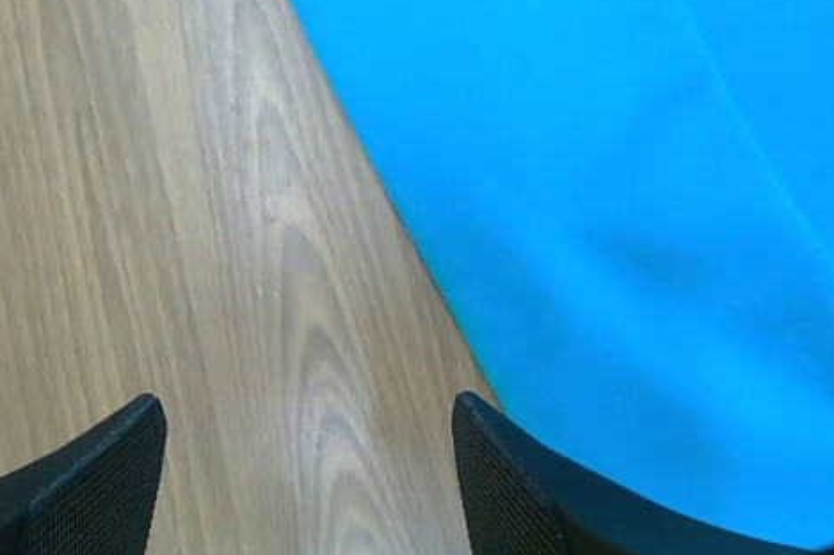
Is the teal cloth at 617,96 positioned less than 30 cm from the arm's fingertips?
Yes

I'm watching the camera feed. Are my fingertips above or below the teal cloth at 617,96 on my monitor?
Below

